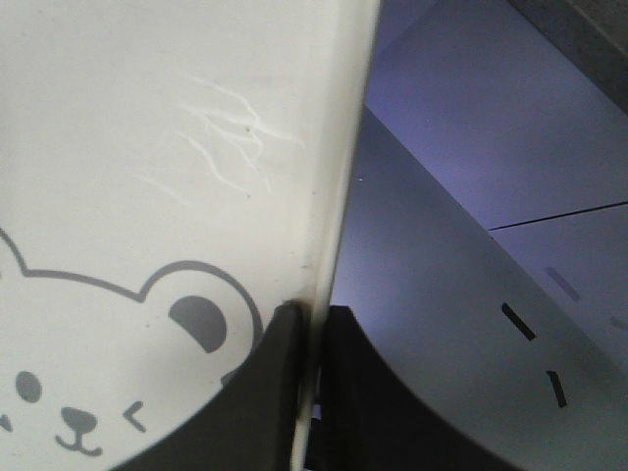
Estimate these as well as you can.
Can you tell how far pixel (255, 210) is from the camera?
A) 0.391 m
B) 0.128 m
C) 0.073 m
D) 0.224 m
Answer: B) 0.128 m
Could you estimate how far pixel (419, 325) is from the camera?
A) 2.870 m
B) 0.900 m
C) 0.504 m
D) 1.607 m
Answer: B) 0.900 m
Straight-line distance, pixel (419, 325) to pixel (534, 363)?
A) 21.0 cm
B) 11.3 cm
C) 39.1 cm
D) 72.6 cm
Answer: C) 39.1 cm
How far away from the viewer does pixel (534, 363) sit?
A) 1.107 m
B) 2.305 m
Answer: A) 1.107 m
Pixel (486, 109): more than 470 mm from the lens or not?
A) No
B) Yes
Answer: B) Yes
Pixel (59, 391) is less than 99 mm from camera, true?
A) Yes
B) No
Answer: B) No
